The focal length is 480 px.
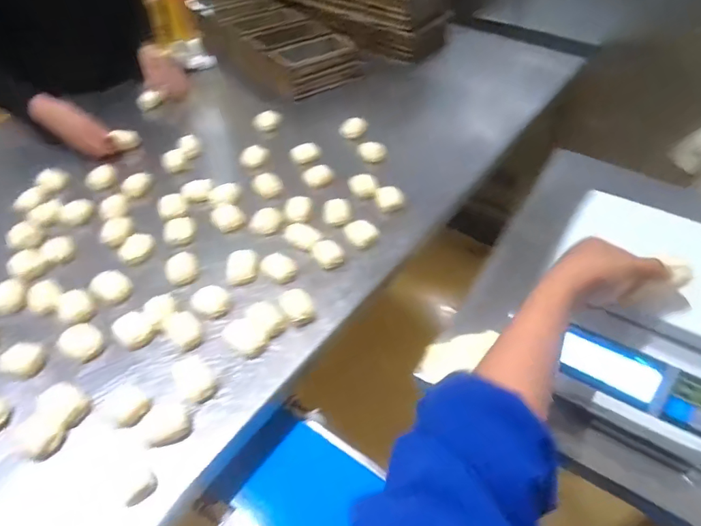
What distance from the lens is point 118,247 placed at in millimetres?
879

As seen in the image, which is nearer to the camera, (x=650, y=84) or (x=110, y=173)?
(x=110, y=173)

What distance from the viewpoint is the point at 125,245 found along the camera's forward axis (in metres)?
0.849

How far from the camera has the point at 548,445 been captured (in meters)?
0.320

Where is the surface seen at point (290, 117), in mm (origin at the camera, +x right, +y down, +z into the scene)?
(-190, -462, 1526)

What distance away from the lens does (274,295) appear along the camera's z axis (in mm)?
786

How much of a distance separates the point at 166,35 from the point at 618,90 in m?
2.215

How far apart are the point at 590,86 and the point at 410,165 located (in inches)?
24.09

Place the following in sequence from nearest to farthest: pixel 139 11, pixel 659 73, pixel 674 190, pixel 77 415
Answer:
pixel 77 415, pixel 674 190, pixel 139 11, pixel 659 73

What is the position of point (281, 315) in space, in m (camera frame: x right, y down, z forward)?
(-0.107, 0.082, 0.739)

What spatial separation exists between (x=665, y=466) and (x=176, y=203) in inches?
34.17

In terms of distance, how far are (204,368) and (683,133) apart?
136.2 cm

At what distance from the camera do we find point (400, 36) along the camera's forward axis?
4.546ft

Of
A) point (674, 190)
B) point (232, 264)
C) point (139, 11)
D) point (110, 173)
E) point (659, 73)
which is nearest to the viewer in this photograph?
point (232, 264)

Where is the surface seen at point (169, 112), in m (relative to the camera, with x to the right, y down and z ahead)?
(-0.475, -0.394, 1.263)

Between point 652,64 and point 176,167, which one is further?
point 652,64

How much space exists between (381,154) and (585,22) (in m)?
0.923

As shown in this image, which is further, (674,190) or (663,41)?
(663,41)

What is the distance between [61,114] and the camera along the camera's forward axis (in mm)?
1005

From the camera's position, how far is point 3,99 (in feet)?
3.396

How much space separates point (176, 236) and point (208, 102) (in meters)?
0.628

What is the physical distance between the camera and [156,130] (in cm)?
124.0

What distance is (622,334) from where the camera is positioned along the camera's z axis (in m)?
0.535
